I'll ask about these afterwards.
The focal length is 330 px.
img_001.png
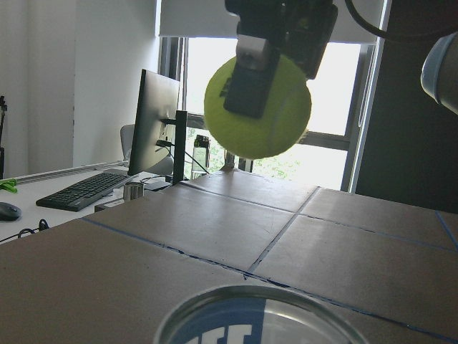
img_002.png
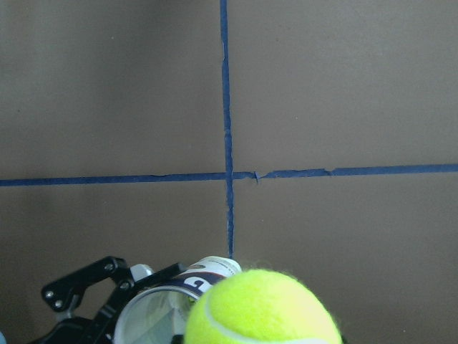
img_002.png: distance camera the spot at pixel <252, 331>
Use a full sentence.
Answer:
The depth of the spot at pixel <252, 331> is 138 millimetres.
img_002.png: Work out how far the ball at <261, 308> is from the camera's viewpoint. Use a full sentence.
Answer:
The ball at <261, 308> appears at a camera distance of 140 millimetres.
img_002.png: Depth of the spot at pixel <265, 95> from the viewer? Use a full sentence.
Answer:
The z-distance from the camera to the spot at pixel <265, 95> is 451 millimetres.
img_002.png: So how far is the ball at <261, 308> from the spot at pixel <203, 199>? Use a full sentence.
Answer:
The estimated distance from the spot at pixel <203, 199> to the ball at <261, 308> is 312 millimetres.
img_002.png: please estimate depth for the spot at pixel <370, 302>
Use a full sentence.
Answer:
The spot at pixel <370, 302> sits 405 millimetres from the camera.
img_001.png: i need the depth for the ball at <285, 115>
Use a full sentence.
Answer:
The range from the camera to the ball at <285, 115> is 182 millimetres.
